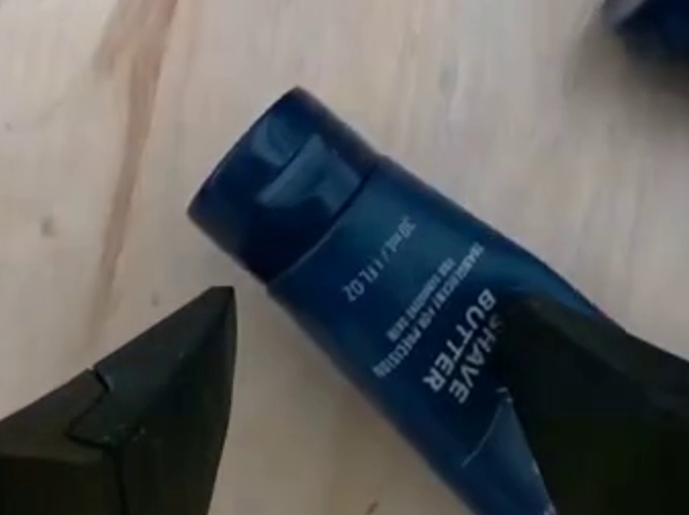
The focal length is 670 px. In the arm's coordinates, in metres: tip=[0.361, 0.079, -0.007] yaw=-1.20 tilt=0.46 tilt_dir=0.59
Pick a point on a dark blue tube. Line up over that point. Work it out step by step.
Dark blue tube: at (422, 309)
Spot straight below the gripper: (365, 312)
Gap right in the image ≈ 0.008 m
Gap up in the image ≈ 0.002 m
Image right, in the arm's axes = (cos(yaw), sin(yaw)) = (cos(-1.20), sin(-1.20)) = (0.362, -0.932)
Image up, in the arm's axes = (-sin(yaw), cos(yaw)) = (0.932, 0.362)
Move = gap right × image right + gap up × image up = 0.008 × (0.362, -0.932) + 0.002 × (0.932, 0.362) = (0.005, -0.007) m
New position = tip + move = (0.361, 0.079) + (0.005, -0.007) = (0.366, 0.072) m
Length of the move = √(0.005² + (-0.007)²) = 0.009 m
Lined up before moving (within 0.02 m)? 0.009 < 0.02, so yes
